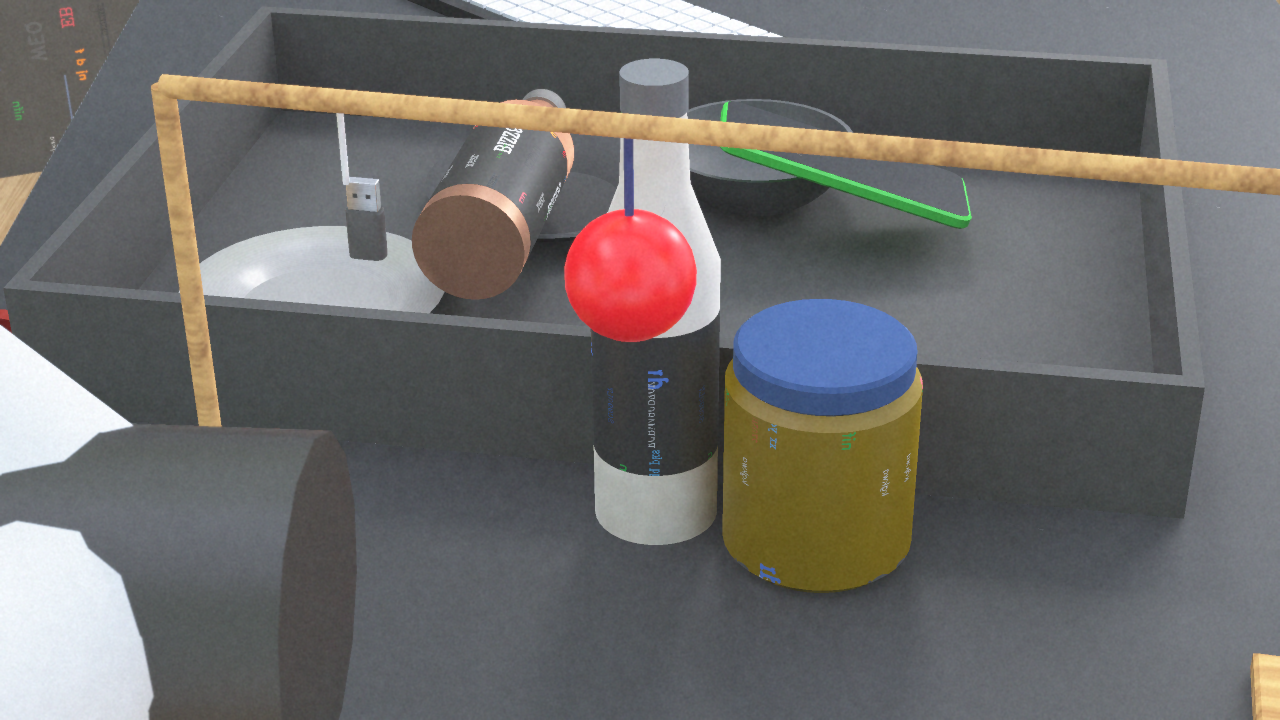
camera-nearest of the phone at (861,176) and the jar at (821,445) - the jar
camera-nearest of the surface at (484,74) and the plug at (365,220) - the plug at (365,220)
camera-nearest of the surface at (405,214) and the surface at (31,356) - the surface at (31,356)
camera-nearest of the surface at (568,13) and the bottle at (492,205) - the bottle at (492,205)
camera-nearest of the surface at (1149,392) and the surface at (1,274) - the surface at (1149,392)
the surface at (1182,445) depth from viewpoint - 966 mm
